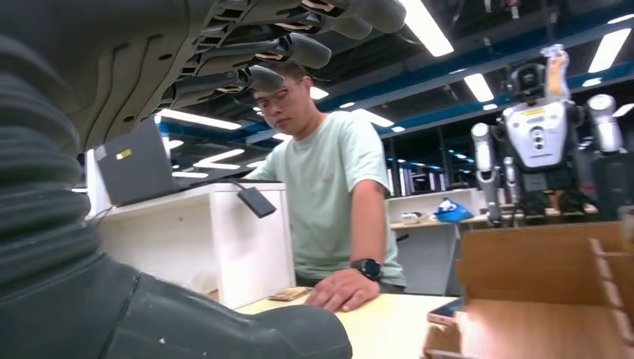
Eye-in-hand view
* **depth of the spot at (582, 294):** 22.7 centimeters
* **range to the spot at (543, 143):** 163.5 centimeters
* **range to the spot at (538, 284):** 24.3 centimeters
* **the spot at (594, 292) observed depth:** 22.4 centimeters
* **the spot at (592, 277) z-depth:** 22.4 centimeters
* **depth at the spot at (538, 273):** 24.3 centimeters
